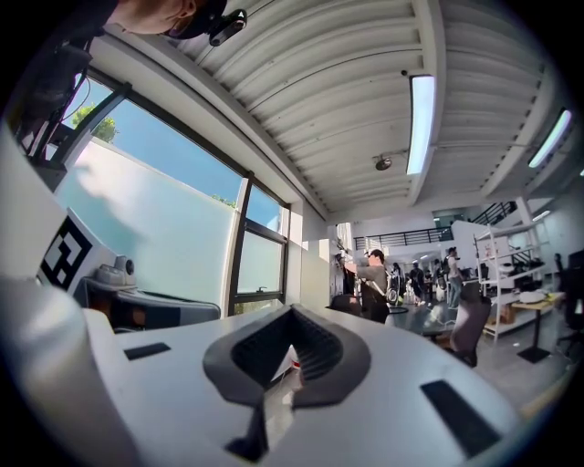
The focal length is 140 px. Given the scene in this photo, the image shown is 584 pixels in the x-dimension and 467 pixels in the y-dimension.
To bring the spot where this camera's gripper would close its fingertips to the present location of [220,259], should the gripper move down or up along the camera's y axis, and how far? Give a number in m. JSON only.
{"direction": "down", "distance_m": 0.177}

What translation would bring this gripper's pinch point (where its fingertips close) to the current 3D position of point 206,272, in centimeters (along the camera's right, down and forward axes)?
(-78.9, 27.7, 100.6)

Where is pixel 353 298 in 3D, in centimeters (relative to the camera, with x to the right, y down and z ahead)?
(62.0, 65.6, 130.4)

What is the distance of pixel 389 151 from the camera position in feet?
4.595

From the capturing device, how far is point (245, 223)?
4.820 feet

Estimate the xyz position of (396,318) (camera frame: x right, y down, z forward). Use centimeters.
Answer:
(246.7, 199.9, 257.5)

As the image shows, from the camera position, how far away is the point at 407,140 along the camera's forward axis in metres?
1.178

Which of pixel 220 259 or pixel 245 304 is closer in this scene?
pixel 220 259

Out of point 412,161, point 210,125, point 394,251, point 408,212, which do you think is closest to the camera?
point 210,125

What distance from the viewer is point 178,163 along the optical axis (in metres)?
0.933

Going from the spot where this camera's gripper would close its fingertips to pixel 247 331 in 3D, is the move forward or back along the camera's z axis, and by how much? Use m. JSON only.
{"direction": "back", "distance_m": 0.039}

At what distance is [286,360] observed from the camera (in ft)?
4.201

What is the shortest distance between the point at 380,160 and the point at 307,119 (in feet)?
2.840

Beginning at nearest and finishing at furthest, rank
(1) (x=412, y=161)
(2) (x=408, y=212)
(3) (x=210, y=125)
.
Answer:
(3) (x=210, y=125) → (1) (x=412, y=161) → (2) (x=408, y=212)

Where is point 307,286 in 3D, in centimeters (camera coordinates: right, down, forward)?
(17.2, 67.9, 177.1)

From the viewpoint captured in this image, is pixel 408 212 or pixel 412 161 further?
pixel 408 212

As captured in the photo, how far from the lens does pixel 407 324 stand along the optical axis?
213.1 cm

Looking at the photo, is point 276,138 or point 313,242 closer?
point 276,138

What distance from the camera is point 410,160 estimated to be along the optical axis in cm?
112.5

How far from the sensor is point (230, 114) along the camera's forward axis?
95.7 centimetres

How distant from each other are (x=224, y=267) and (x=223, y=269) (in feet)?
0.085

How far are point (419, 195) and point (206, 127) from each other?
11.345 feet

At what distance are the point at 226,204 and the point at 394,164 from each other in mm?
2260

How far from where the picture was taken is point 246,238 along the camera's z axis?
1.529 m

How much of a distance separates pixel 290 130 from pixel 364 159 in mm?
1031

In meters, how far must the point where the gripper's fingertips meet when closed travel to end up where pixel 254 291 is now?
1.625

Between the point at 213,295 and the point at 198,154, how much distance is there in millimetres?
1389
